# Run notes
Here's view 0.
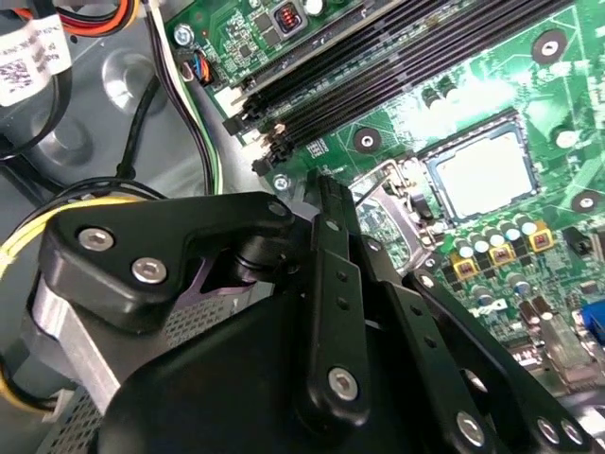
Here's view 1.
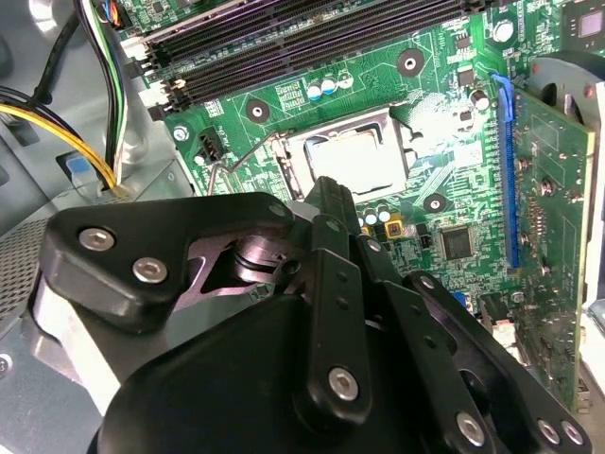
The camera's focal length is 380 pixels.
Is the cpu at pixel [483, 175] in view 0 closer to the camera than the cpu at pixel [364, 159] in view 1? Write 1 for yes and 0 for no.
1
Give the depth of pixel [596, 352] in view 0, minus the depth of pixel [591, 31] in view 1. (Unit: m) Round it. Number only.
0.05
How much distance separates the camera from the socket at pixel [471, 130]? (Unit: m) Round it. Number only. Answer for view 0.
0.16
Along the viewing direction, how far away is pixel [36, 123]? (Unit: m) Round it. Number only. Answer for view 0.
0.18
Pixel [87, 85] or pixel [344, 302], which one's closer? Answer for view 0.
pixel [344, 302]
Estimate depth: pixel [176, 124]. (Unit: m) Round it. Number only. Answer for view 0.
0.18
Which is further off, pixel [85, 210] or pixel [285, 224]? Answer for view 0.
pixel [285, 224]
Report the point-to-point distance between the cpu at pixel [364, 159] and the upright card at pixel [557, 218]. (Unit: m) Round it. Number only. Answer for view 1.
0.09
